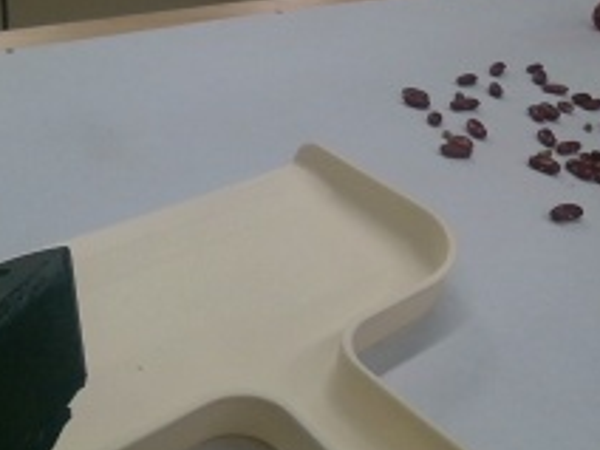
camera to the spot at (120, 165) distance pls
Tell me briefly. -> 27.2 cm, roughly.
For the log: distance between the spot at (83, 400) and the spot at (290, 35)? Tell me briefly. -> I get 33.2 cm.
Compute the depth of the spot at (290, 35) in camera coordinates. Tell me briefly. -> The camera is 43.8 cm from the spot at (290, 35).
